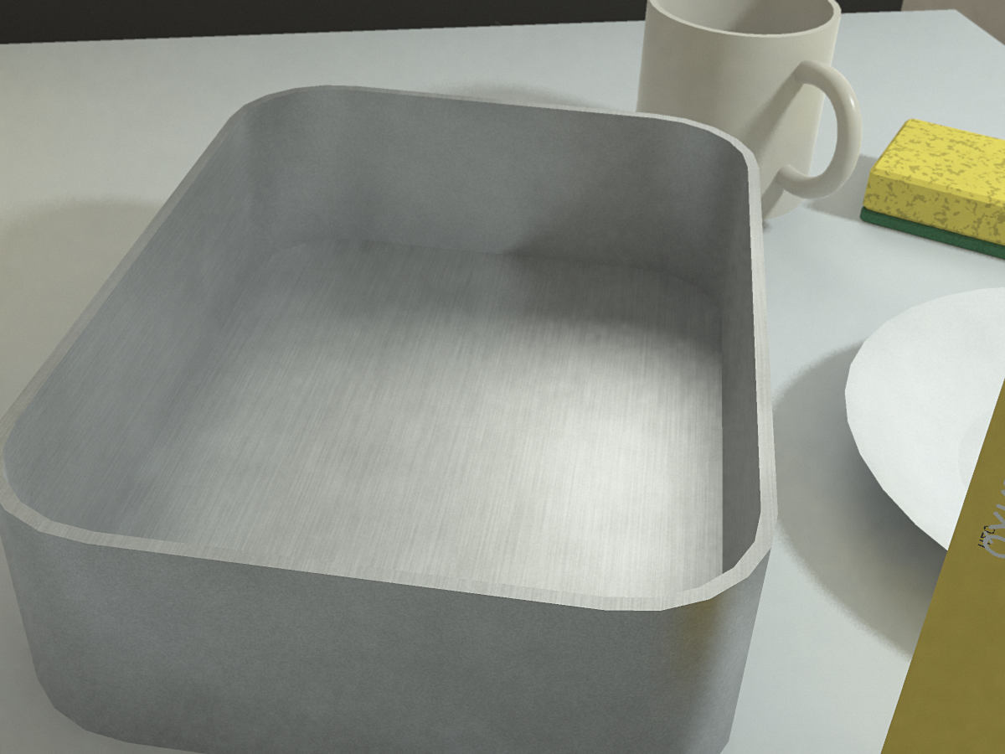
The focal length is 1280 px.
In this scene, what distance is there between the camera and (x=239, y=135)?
0.477 meters

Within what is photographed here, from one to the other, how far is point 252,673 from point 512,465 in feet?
0.453

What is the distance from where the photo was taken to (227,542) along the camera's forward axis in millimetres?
388

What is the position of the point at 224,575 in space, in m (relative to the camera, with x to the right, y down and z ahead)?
(-0.063, 0.045, 0.290)

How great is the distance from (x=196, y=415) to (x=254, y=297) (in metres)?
0.076

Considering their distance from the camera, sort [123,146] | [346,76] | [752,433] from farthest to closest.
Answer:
[346,76]
[123,146]
[752,433]

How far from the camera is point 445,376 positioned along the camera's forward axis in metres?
0.463

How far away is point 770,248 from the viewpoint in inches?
21.82

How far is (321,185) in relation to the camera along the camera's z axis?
0.524 m

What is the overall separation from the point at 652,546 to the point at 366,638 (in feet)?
0.413

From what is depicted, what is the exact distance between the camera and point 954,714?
24.0cm

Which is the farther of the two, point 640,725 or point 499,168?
point 499,168

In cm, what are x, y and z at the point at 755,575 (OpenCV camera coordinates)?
(5.9, 4.6, 29.5)

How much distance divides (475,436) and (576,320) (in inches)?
3.28

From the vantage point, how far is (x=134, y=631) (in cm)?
30.5

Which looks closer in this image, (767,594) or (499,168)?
(767,594)

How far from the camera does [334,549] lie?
388 mm

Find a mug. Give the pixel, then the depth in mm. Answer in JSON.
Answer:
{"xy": [755, 85], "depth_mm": 534}
